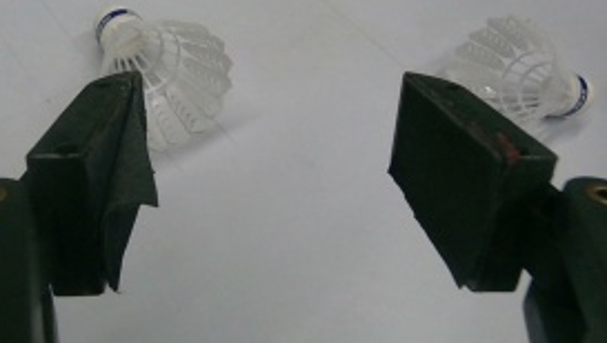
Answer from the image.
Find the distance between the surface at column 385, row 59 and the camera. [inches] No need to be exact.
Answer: The depth is 12 in.
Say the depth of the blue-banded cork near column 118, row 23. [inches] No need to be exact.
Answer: The blue-banded cork near column 118, row 23 sits about 9 in away.
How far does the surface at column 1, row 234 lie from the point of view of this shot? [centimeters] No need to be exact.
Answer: I'd say 6 cm.
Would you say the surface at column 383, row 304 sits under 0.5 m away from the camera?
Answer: Yes
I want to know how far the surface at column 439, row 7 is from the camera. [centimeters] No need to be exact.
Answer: Roughly 34 cm from the viewpoint.
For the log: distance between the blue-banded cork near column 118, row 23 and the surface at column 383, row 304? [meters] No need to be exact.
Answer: It's about 0.18 m.
